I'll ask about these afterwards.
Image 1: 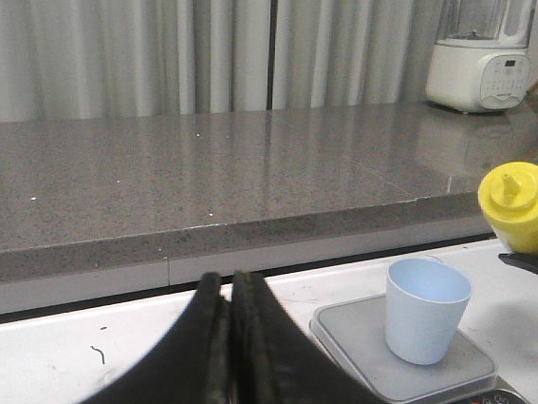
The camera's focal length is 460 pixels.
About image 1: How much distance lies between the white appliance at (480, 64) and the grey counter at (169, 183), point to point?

That's roughly 34.3 inches.

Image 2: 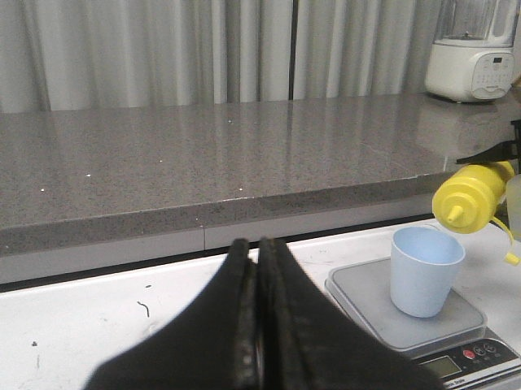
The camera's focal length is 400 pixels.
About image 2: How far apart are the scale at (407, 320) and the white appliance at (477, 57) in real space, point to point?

Roughly 37.9 inches.

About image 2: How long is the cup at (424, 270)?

Around 4.0 inches long.

